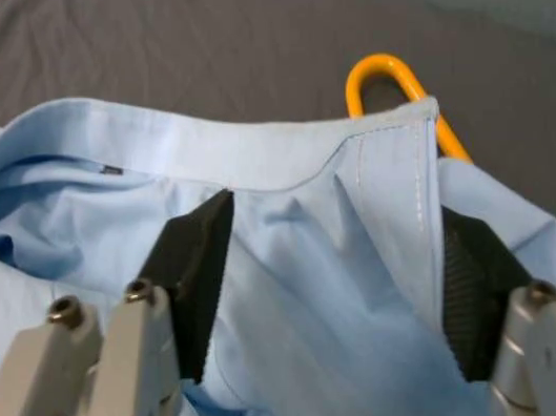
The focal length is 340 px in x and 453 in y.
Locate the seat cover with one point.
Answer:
(163,36)

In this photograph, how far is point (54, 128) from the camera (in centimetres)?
24.0

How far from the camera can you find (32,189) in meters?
0.238

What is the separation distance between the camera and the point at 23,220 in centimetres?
22.8

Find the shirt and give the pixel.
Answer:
[300, 311]

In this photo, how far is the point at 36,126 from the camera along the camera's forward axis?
0.238 metres

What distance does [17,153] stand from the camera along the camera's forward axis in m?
0.239

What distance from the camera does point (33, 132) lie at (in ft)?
0.782

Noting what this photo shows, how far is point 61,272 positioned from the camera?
8.54 inches
